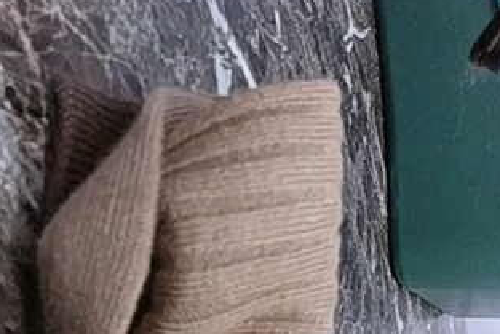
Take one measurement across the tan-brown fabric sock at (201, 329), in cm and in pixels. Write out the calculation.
Real size: about 4.7 cm
Endpoints: (43, 329), (331, 329)
Size in the image = 331 - 43 = 288 px
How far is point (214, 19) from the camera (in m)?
0.149
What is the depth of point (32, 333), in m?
0.087
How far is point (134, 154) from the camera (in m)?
0.078
